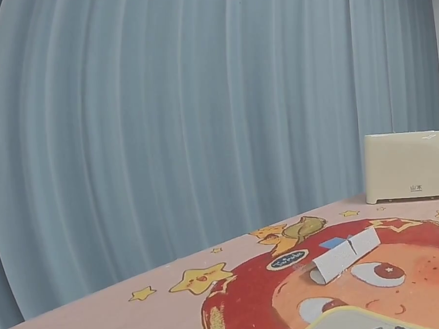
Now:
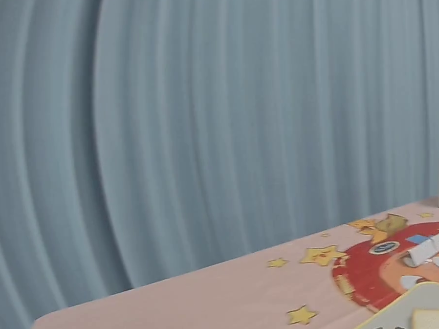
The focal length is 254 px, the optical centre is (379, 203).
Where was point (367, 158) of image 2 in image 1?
[289, 161]
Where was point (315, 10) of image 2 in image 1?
out of view
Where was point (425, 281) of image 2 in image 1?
[336, 306]
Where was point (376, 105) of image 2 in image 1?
[296, 102]
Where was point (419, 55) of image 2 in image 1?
[344, 50]
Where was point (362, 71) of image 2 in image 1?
[278, 63]
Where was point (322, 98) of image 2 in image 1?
[232, 94]
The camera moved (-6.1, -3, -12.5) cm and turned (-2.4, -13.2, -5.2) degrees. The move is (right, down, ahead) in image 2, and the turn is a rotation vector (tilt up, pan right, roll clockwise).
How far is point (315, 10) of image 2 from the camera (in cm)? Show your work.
Match in image 1: out of view, so can't triangulate
Depth by eye: about 84.0 cm
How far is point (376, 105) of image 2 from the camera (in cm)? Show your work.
Match in image 1: (296, 102)
Lens distortion: too large to triangulate
Depth by eye: about 117.6 cm
